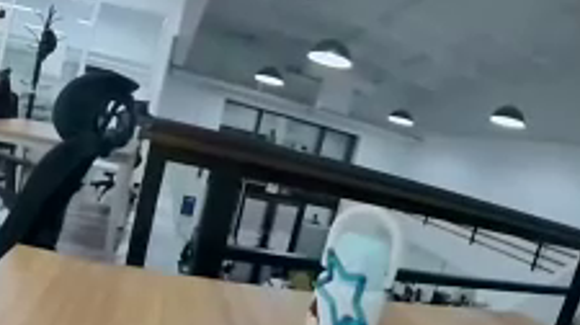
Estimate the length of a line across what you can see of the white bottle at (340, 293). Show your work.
Real span: about 8.0 cm
Edge pixels: (316, 287), (383, 305)
Span in pixels = sqrt((383 - 316)^2 + (305 - 287)^2) = 69 px
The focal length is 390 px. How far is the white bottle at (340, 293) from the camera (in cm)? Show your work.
Depth = focal length * real span / span in pixels = 390 * 8.0 / 69 = 45.2 cm
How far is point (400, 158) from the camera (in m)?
6.816
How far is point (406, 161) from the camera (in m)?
6.797
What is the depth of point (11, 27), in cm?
403.5
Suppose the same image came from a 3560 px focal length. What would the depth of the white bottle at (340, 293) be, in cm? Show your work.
Depth = focal length * real span / span in pixels = 3560 * 8.0 / 69 = 412.8 cm
